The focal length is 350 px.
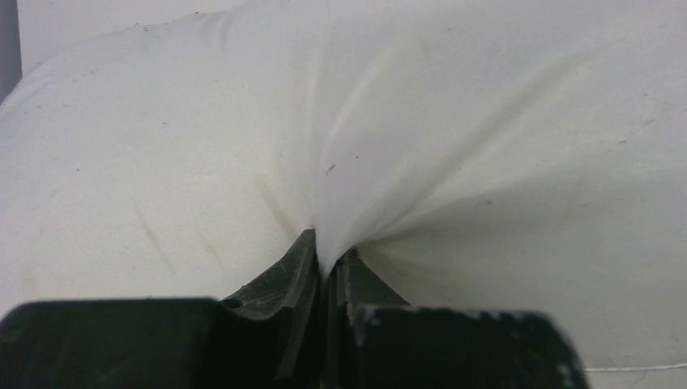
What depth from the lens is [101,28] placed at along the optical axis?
375 mm

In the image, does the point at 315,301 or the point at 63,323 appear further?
the point at 315,301

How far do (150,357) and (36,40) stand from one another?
0.52m

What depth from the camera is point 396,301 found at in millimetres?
79

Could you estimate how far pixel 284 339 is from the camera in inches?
2.19

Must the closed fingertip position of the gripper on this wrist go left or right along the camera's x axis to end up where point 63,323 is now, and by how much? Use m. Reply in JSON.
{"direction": "left", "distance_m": 0.021}

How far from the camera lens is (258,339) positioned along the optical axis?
46mm

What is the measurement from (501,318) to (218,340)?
0.093 ft

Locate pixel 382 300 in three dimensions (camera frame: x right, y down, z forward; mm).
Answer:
(9, 22, 78)

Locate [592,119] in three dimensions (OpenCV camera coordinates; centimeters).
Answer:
(16.2, -5.1, 22.3)

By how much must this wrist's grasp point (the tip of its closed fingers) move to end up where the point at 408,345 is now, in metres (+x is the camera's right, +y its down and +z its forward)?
(0.011, -0.004, -0.118)

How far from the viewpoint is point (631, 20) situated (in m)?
0.22

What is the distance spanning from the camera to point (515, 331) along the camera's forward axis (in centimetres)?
3.2

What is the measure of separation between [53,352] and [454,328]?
0.04 meters

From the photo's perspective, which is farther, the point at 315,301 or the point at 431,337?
the point at 315,301

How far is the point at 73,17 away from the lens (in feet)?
1.25

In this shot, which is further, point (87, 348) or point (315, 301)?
point (315, 301)

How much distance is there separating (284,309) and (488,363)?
0.04m

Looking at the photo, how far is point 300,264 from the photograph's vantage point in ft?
0.34

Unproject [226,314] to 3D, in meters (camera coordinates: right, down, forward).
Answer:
(-0.013, 0.013, 0.039)

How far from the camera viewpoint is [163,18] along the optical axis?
0.36 meters

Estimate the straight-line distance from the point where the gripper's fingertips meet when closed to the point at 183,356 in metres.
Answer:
0.12

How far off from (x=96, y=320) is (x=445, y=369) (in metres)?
0.03
